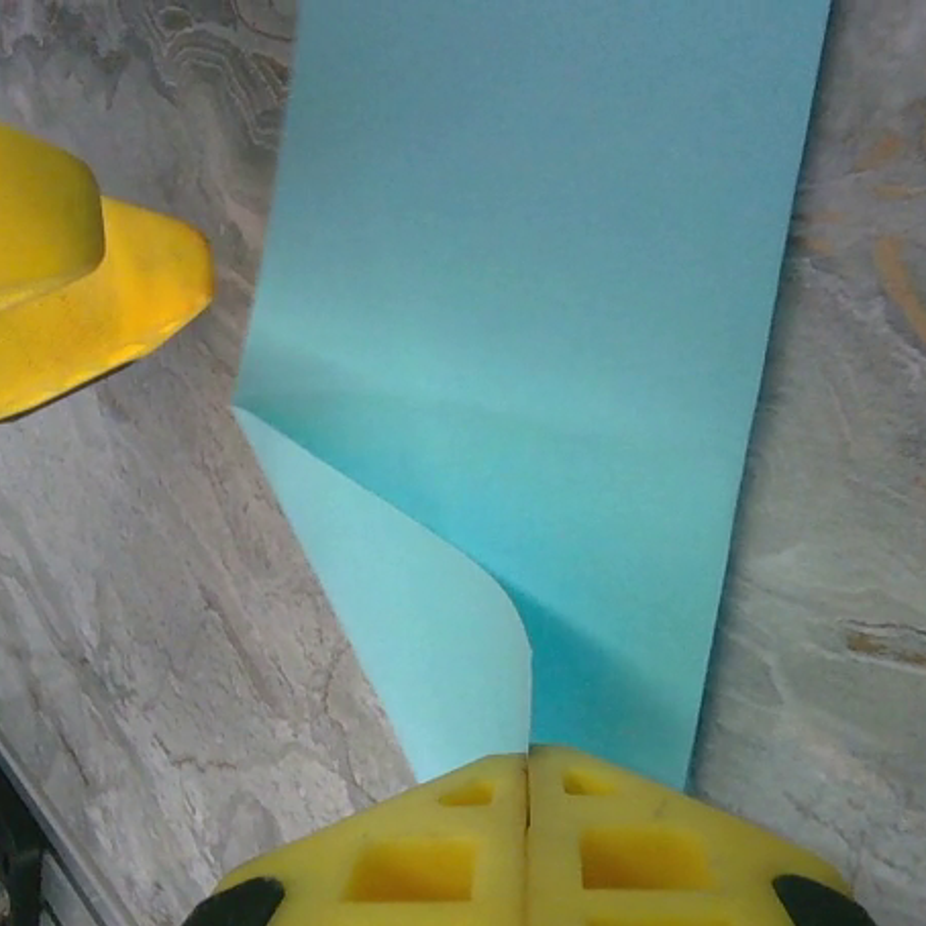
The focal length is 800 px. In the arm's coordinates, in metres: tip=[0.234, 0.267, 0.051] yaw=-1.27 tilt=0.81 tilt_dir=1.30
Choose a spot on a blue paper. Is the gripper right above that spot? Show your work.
Blue paper: pixel (500, 376)
Where the gripper would land: (679, 717)
Error right in the picture ~ -0.033 m
Error up in the picture ~ 0.053 m
Picture right, in the arm's axes = (cos(yaw), sin(yaw)) = (cos(-1.27), sin(-1.27)) = (0.296, -0.955)
Picture up, in the arm's axes = (-sin(yaw), cos(yaw)) = (0.955, 0.296)
Move = error right * picture right + error up * picture up = -0.033 * (0.296, -0.955) + 0.053 * (0.955, 0.296) = (0.041, 0.047) m
New position = tip + move = (0.234, 0.267) + (0.041, 0.047) = (0.275, 0.314) m
Distance to move = sqrt(0.041**2 + 0.047**2) = 0.062 m
Lined up (within 0.02 m)? 0.062 >= 0.02, so no
